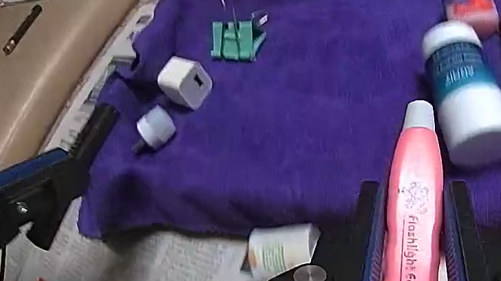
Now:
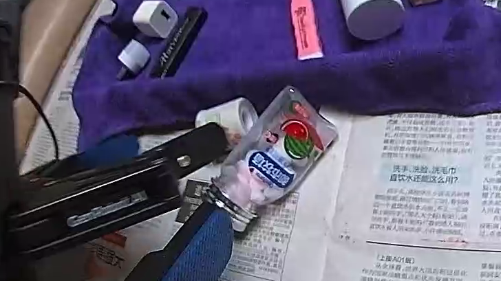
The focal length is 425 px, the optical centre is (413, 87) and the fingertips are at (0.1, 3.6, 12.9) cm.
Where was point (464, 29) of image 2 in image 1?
out of view
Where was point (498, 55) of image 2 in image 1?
out of view
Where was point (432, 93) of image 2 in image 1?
out of view
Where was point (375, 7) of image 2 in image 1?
[493, 137]
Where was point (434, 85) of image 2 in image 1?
out of view
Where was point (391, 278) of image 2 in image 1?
out of view
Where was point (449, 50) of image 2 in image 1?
out of view
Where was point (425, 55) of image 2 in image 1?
out of view
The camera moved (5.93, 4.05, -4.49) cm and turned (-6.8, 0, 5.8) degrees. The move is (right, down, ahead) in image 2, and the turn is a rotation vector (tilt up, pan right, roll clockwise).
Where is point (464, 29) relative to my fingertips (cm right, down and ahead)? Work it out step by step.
In image 1: out of view, so can't triangulate
Depth ≈ 20.8 cm
Right of the camera = (x − centre x) × depth / focal length = (464 − 413) × 20.8 / 425 = 2.5 cm
Down from the camera = (y − centre y) × depth / focal length = (29 − 87) × 20.8 / 425 = -2.8 cm
From the fingertips = (right, down, depth) − fingertips = (2.5, -2.8, 20.8) − (0.1, 3.6, 12.9) = (2.4, -6.4, 7.9) cm
Between the fingers? no
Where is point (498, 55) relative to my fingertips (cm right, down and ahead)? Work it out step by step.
In image 1: out of view, so can't triangulate
Depth ≈ 21.1 cm
Right of the camera = (x − centre x) × depth / focal length = (498 − 413) × 21.1 / 425 = 4.2 cm
Down from the camera = (y − centre y) × depth / focal length = (55 − 87) × 21.1 / 425 = -1.6 cm
From the fingertips = (right, down, depth) − fingertips = (4.2, -1.6, 21.1) − (0.1, 3.6, 12.9) = (4.1, -5.2, 8.2) cm
Between the fingers? no
